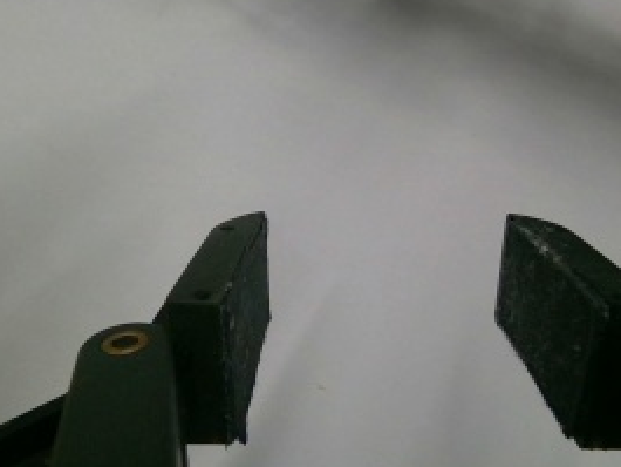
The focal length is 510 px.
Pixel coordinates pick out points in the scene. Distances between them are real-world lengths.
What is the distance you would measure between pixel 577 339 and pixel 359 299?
0.387 ft

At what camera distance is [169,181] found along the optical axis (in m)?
0.198

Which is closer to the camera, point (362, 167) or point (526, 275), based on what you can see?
point (526, 275)

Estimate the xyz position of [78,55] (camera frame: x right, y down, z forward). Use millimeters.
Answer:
(-97, -75, 220)

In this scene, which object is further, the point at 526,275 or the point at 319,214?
the point at 319,214

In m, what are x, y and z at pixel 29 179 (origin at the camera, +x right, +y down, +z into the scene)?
(-0.099, -0.019, 0.183)

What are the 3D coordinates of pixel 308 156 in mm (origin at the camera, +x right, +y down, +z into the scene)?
(-1, -33, 221)

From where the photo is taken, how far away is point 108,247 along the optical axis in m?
0.177

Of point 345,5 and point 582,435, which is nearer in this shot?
point 582,435

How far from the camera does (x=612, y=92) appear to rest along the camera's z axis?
31.1cm

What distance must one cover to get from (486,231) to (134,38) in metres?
0.180

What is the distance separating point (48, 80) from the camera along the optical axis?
0.684 ft

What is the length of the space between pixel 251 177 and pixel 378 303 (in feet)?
0.235

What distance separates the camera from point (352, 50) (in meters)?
0.268

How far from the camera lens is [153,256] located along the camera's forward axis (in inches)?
7.06

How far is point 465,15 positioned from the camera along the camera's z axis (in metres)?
0.314

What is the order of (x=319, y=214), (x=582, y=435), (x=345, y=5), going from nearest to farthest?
1. (x=582, y=435)
2. (x=319, y=214)
3. (x=345, y=5)

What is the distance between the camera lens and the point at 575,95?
0.300 metres

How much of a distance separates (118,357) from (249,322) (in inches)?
1.01

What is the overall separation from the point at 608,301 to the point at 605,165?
240 mm

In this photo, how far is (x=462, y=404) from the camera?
178 mm

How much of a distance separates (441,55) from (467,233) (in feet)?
0.390

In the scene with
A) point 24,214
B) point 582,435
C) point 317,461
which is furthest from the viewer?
point 24,214
